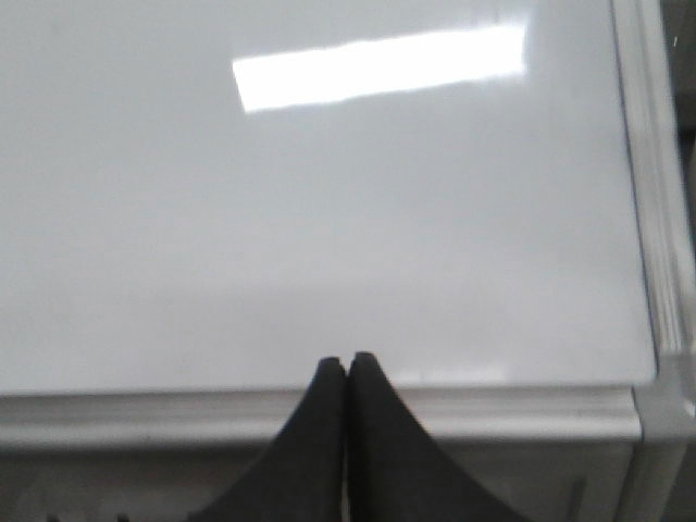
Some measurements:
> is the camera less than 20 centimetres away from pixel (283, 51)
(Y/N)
N
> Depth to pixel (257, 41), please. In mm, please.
Its depth is about 237 millimetres.
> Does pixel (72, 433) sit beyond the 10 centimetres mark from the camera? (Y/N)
Y
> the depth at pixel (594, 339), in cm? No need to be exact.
Looks like 21 centimetres.
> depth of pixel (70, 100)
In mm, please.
Depth: 234 millimetres.
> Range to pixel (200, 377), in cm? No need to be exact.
Close to 21 centimetres.
